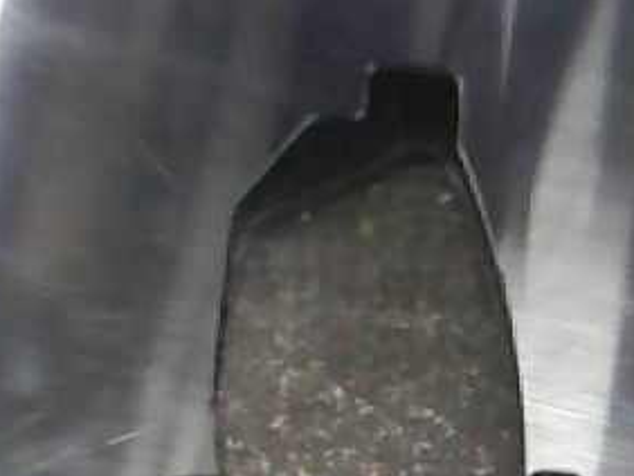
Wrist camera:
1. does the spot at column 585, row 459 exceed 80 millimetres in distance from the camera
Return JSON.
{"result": true}
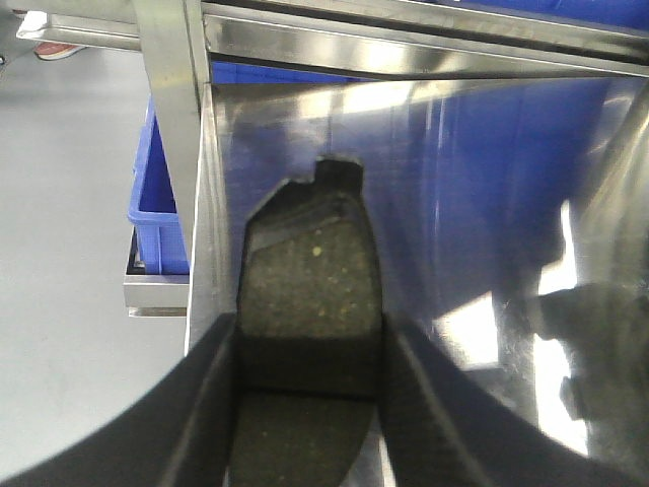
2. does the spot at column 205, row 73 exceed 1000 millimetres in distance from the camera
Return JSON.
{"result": false}
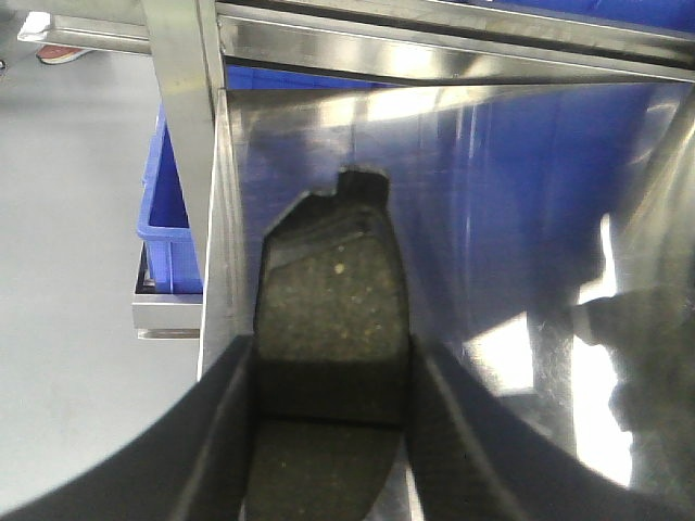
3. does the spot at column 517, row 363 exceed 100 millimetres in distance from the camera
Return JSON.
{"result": true}
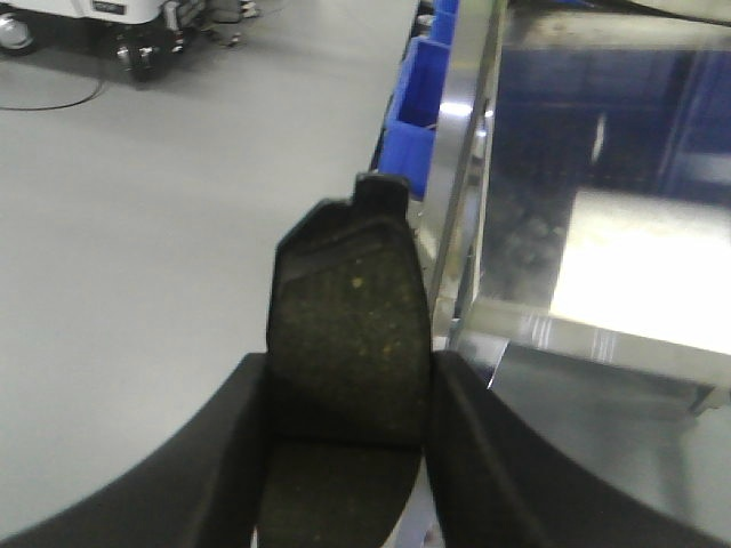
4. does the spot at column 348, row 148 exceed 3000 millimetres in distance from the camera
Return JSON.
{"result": false}
